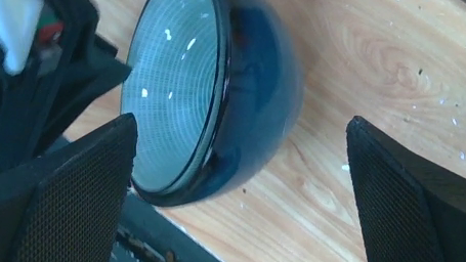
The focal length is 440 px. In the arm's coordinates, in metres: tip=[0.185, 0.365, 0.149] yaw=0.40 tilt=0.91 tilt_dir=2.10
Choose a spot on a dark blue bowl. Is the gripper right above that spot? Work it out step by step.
Dark blue bowl: pixel (230, 79)
Spot straight below the gripper: (261, 115)
Offset right in the picture: about -0.010 m
Offset up in the picture: about 0.015 m
Picture right, in the arm's axes = (cos(yaw), sin(yaw)) = (cos(0.40), sin(0.40)) = (0.921, 0.389)
Picture up, in the arm's axes = (-sin(yaw), cos(yaw)) = (-0.389, 0.921)
Move = offset right * picture right + offset up * picture up = -0.010 * (0.921, 0.389) + 0.015 * (-0.389, 0.921) = (-0.015, 0.010) m
Target = tip + move = (0.185, 0.365) + (-0.015, 0.010) = (0.170, 0.375) m
Distance to move = sqrt((-0.015)^2 + 0.010^2) = 0.018 m
Lined up (within 0.02 m)? 0.018 < 0.02, so yes
